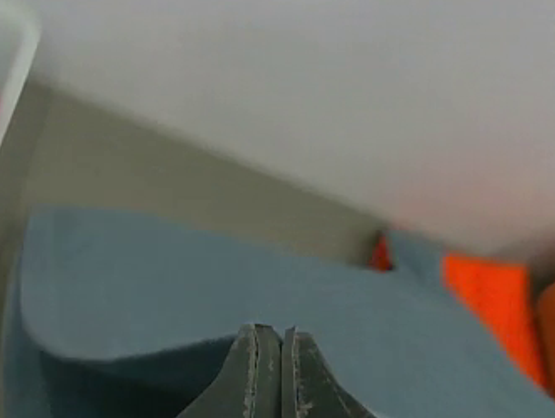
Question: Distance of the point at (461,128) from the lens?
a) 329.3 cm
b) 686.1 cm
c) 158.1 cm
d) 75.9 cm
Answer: d)

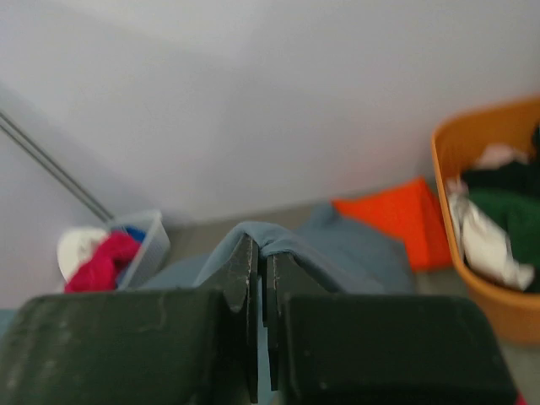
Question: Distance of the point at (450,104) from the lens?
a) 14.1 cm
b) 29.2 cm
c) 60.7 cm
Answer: c)

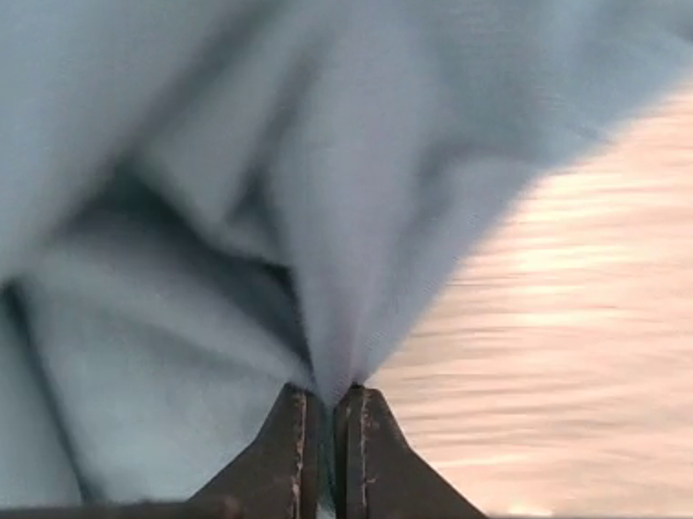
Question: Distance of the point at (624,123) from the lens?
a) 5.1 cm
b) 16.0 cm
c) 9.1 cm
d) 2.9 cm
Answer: b)

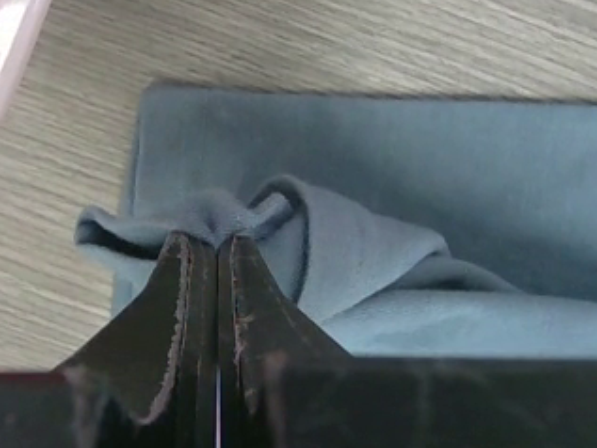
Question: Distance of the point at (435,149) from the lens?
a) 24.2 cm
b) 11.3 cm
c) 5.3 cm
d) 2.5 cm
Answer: a)

